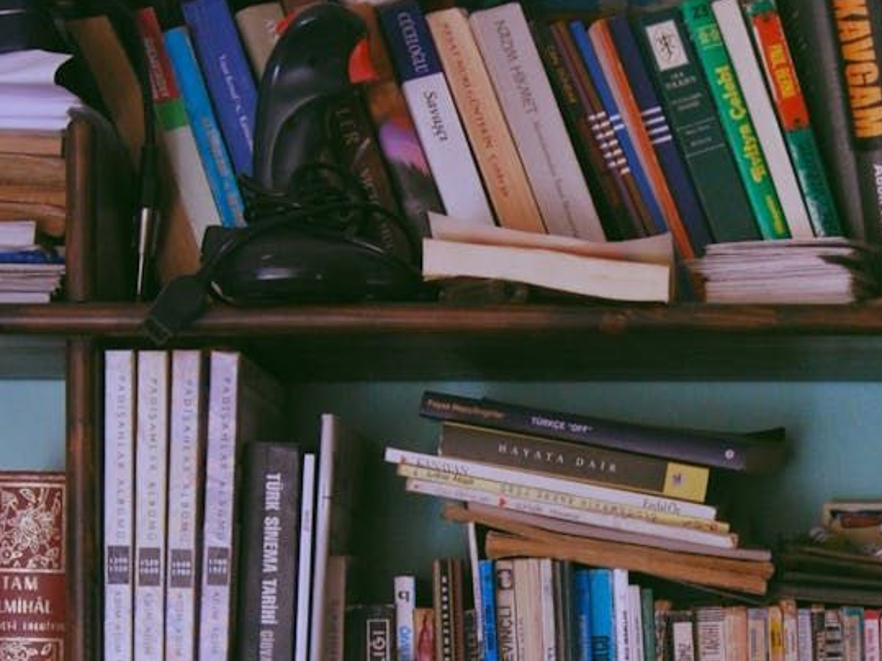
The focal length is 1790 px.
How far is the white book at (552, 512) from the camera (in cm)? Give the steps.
Edge pixels: (410, 490), (735, 548)
Real size ~ 24.3 cm
Size in pixels = sqrt((735 - 410)**2 + (548 - 490)**2) = 330 px
Depth = focal length * real size / size in pixels = 1790 * 24.3 / 330 = 131.8 cm
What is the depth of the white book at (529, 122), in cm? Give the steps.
Edge pixels: (493, 7), (579, 238)
Real size ~ 19.3 cm
Size in pixels = sqrt((579 - 493)**2 + (238 - 7)**2) = 246 px
Depth = focal length * real size / size in pixels = 1790 * 19.3 / 246 = 140.4 cm
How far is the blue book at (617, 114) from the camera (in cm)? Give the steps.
Edge pixels: (584, 22), (666, 233)
Real size ~ 17.9 cm
Size in pixels = sqrt((666 - 584)**2 + (233 - 22)**2) = 226 px
Depth = focal length * real size / size in pixels = 1790 * 17.9 / 226 = 141.8 cm
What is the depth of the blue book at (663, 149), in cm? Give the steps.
Edge pixels: (616, 14), (703, 246)
Real size ~ 19.5 cm
Size in pixels = sqrt((703 - 616)**2 + (246 - 14)**2) = 248 px
Depth = focal length * real size / size in pixels = 1790 * 19.5 / 248 = 140.7 cm
